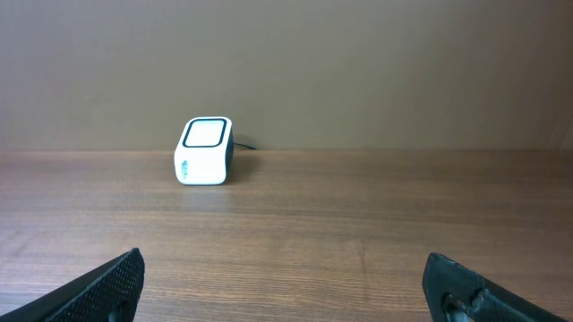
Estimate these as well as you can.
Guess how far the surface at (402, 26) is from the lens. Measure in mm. 520 millimeters
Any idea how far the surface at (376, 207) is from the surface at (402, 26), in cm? 33.3 centimeters
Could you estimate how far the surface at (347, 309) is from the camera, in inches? 11.3 inches
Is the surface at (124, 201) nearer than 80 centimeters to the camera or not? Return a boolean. True
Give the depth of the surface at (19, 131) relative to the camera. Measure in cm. 67.2 centimeters
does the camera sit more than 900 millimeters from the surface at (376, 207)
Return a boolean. False
